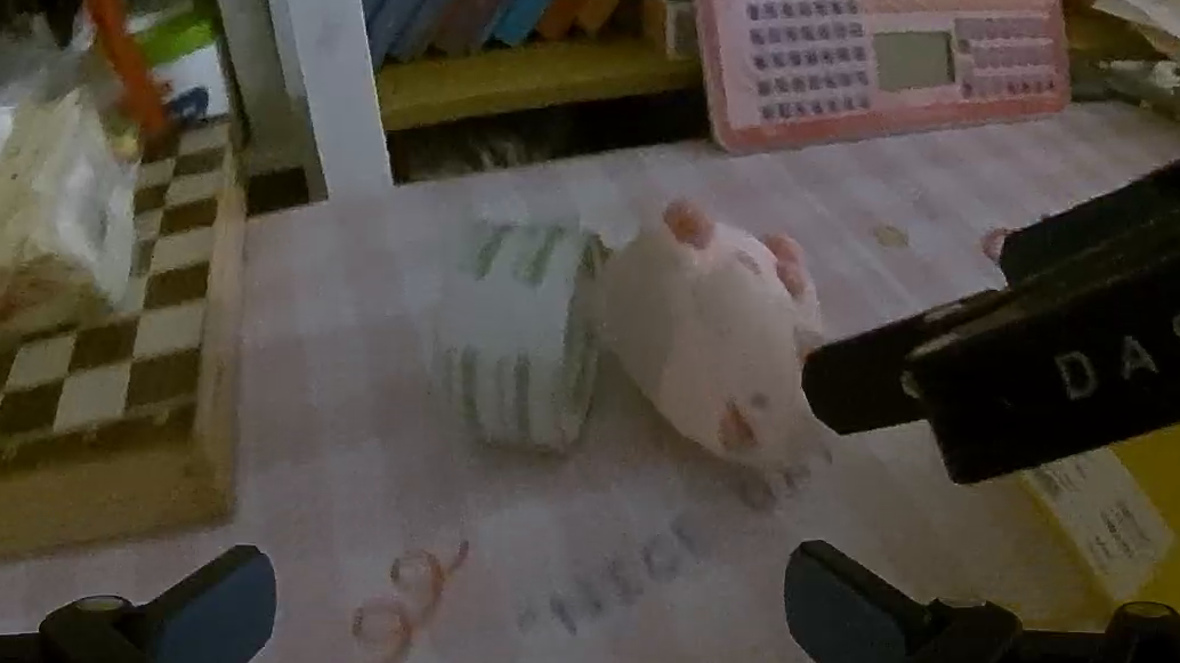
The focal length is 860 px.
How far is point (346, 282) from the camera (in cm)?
42.8
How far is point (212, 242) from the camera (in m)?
0.378
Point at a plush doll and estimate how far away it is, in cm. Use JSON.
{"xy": [710, 315], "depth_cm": 29.2}
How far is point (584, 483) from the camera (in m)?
0.320
